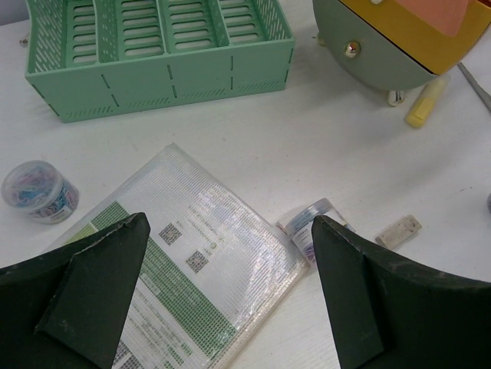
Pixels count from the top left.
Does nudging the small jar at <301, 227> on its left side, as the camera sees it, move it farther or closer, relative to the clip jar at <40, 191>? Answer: farther
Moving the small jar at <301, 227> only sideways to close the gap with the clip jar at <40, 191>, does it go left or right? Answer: left
